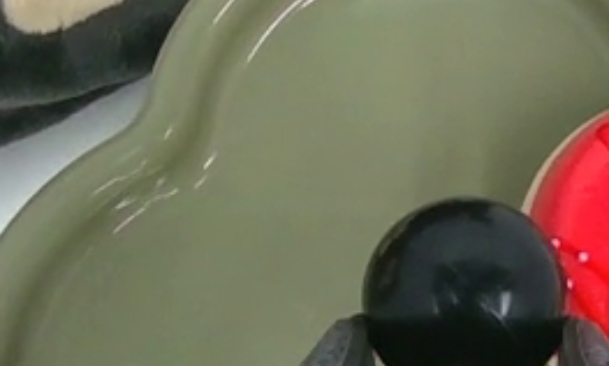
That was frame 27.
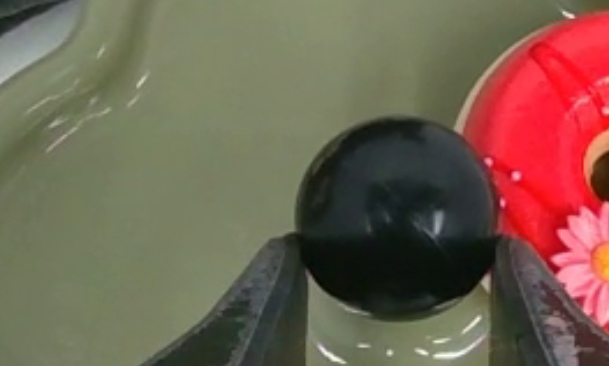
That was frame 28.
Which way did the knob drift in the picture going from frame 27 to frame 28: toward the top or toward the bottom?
Toward the top.

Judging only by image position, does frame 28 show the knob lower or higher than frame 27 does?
Higher.

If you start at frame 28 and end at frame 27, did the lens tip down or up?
Up.

